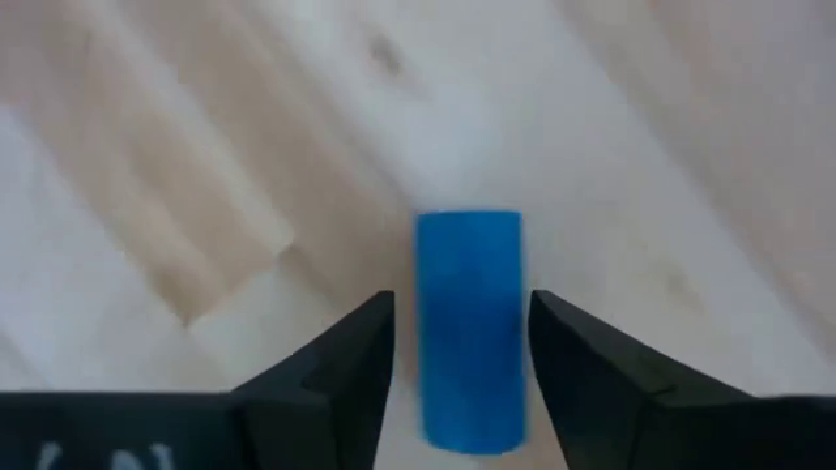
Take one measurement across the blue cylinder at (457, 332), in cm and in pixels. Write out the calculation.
Physical span: about 2.7 cm
Edge pixels: (418, 333), (522, 331)
Apparent span = sqrt((522 - 418)^2 + (333 - 331)^2) = 104 px
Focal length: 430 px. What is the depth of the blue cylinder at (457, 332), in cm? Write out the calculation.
Distance = focal length * physical span / apparent span = 430 * 2.7 / 104 = 11.2 cm
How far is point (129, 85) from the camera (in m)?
0.131
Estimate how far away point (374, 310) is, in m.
0.091
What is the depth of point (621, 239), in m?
0.133
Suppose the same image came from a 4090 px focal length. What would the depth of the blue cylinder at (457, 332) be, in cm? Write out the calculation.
Distance = focal length * physical span / apparent span = 4090 * 2.7 / 104 = 106.2 cm
